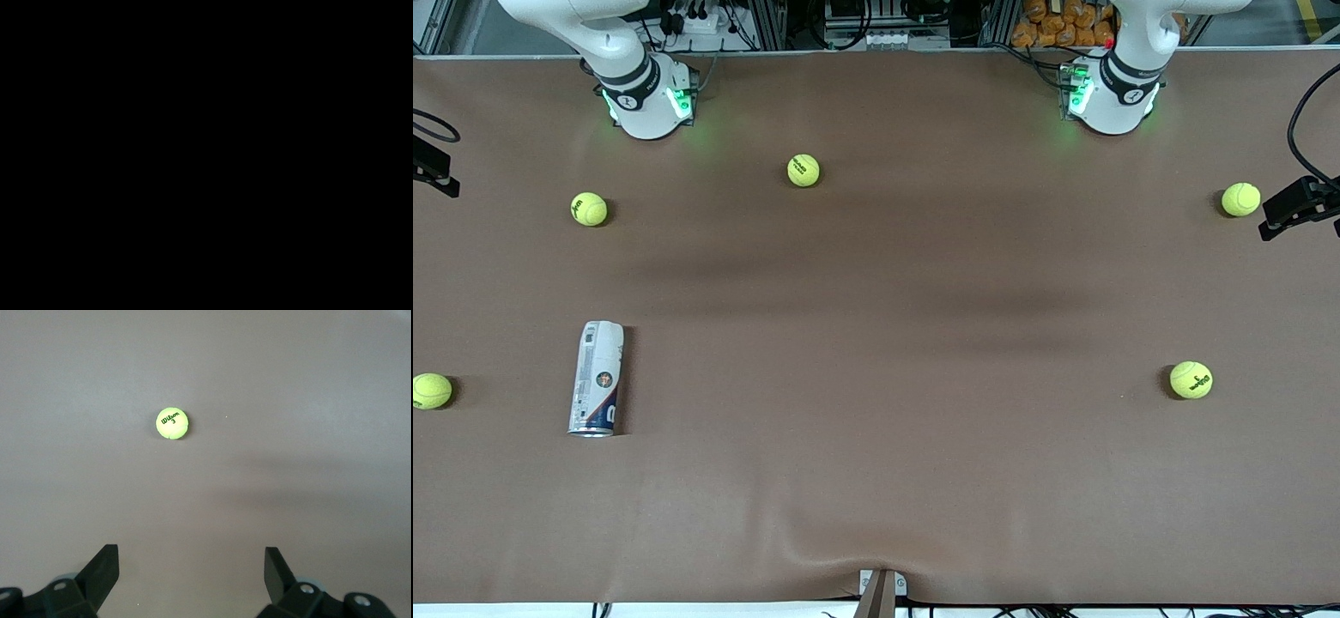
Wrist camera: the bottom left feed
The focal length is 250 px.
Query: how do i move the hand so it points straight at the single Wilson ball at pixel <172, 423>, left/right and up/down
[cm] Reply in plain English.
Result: Needs 6.2 centimetres left and 12.1 centimetres up to point at the single Wilson ball at pixel <172, 423>.
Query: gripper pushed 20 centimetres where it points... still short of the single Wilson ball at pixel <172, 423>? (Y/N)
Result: Y.
